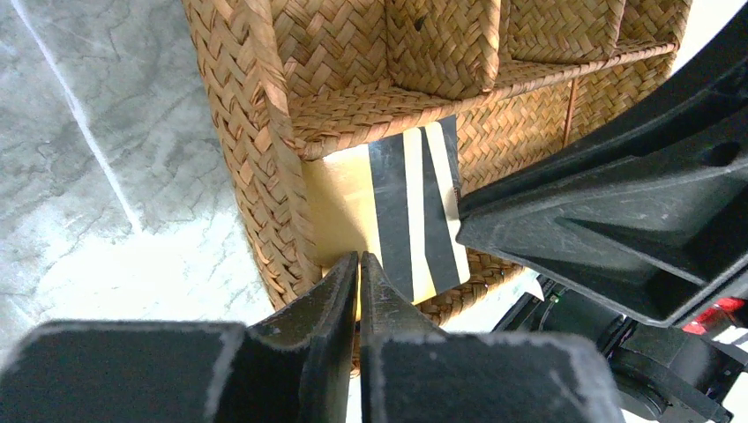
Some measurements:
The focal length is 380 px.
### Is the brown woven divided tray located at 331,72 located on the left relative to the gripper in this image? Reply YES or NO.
YES

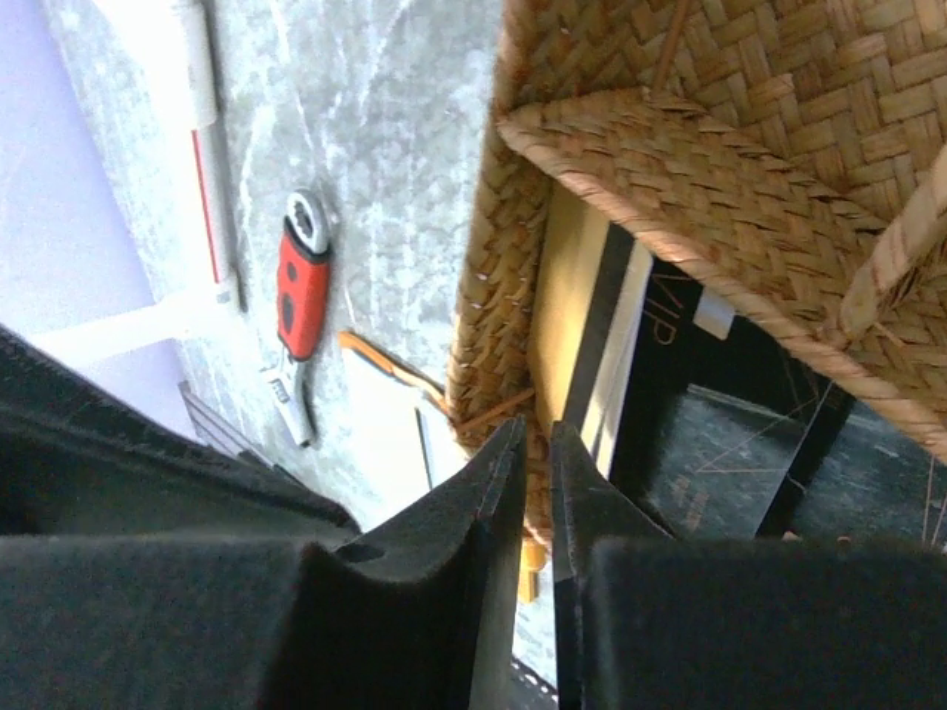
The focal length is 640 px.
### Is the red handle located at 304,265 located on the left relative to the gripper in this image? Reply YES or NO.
YES

